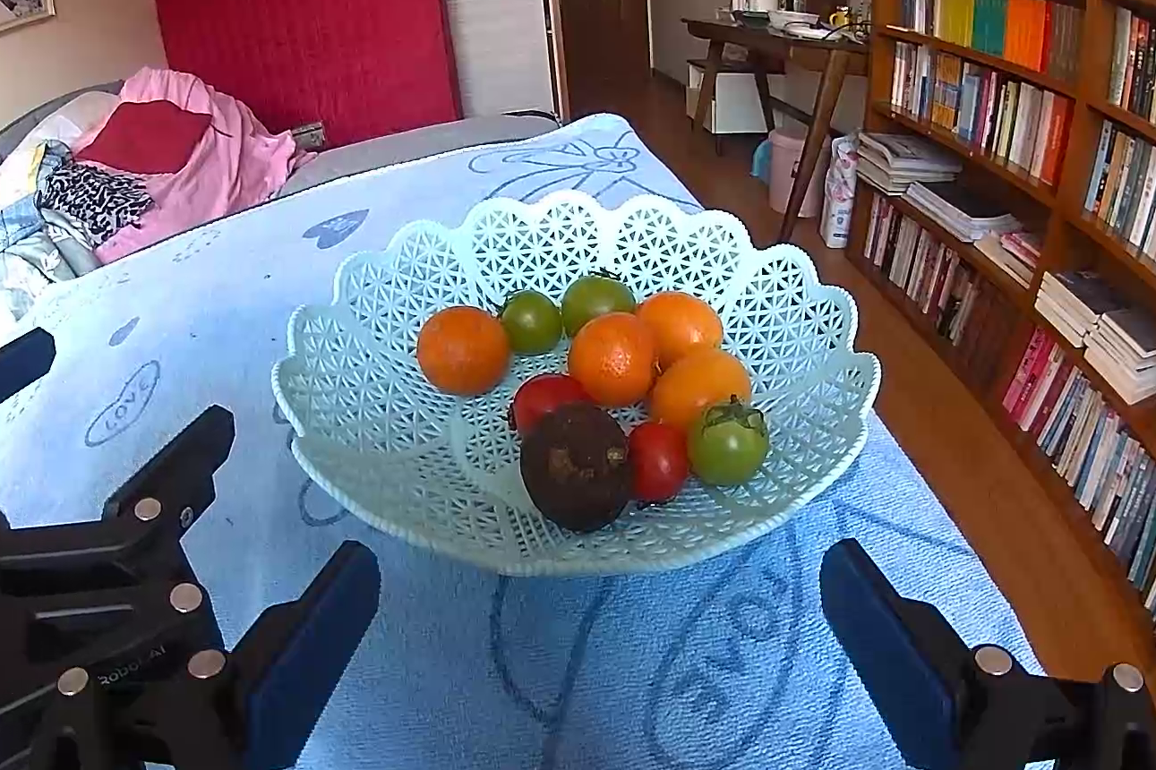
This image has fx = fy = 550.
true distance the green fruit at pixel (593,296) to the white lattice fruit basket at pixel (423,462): 10 cm.
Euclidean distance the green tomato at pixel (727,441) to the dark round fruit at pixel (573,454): 5 cm.
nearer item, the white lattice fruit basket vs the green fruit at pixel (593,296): The white lattice fruit basket.
